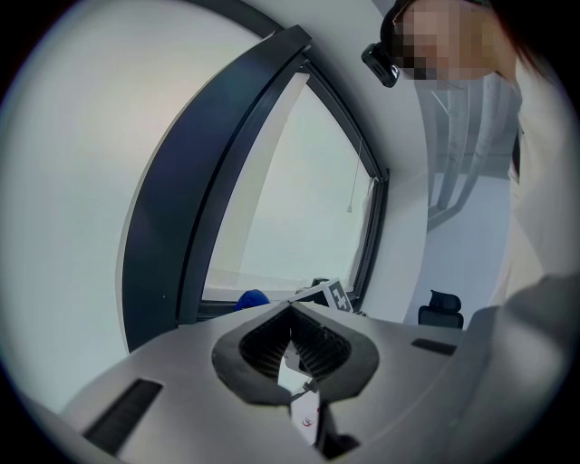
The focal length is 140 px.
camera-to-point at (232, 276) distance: 12.2 in
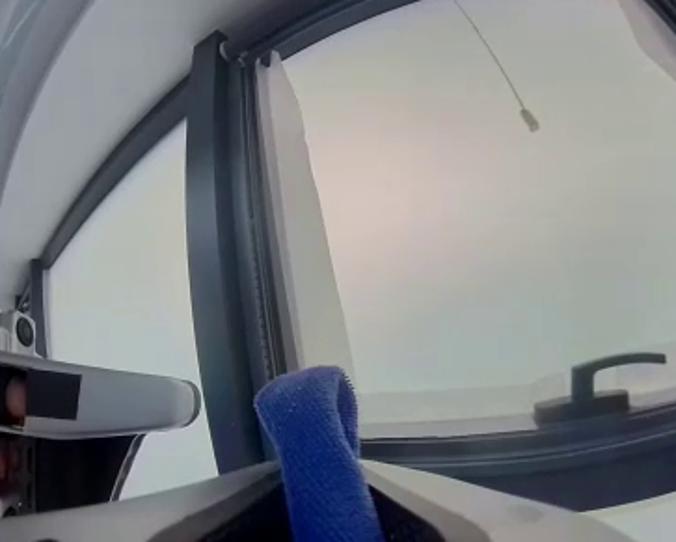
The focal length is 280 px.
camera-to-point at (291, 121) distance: 20.6 in
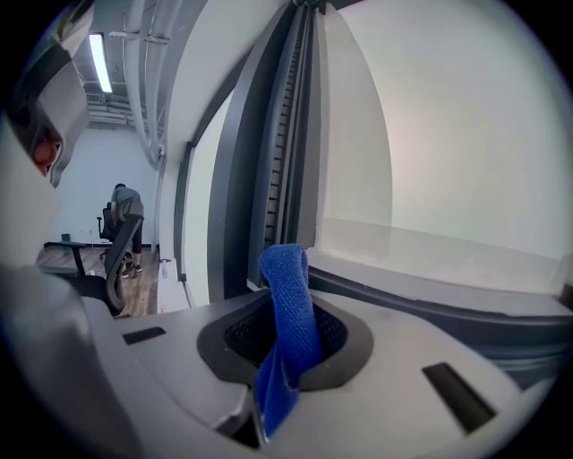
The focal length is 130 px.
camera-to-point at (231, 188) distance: 5.4 in
